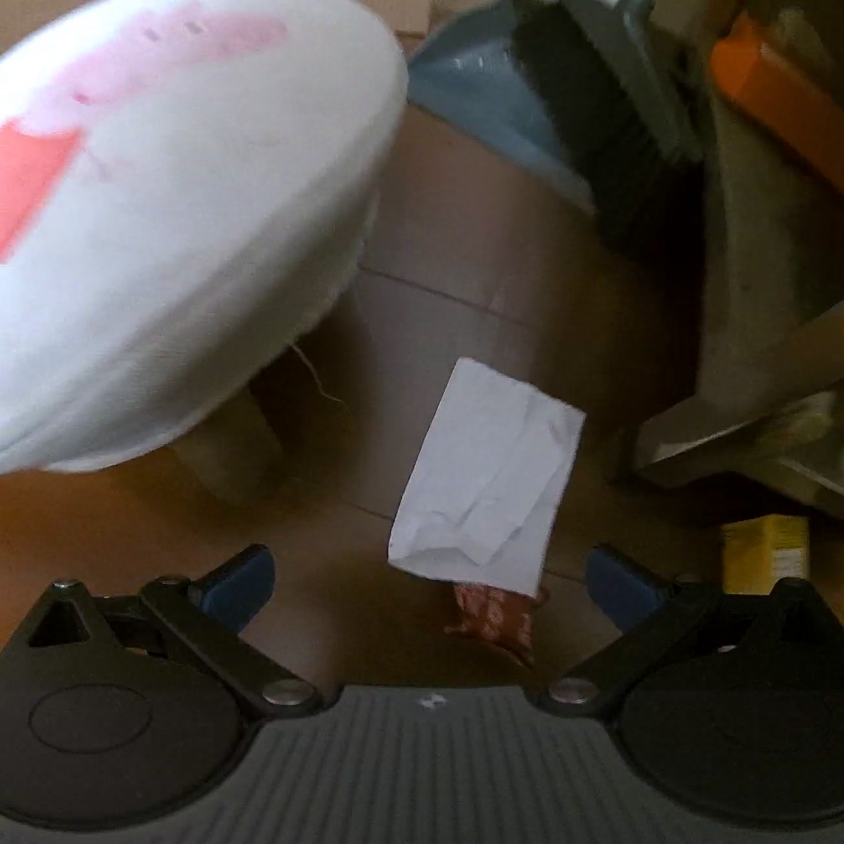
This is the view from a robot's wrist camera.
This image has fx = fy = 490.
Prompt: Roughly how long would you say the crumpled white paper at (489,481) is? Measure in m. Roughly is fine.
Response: 0.13 metres

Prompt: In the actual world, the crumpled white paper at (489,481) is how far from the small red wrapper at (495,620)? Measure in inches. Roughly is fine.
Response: 3 inches

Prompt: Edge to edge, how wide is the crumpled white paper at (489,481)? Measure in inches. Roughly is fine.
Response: 4 inches

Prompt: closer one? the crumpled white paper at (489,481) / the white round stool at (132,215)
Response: The white round stool

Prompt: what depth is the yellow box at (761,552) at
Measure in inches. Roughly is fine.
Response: 9 inches

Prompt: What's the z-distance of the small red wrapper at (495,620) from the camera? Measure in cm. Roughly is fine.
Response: 25 centimetres

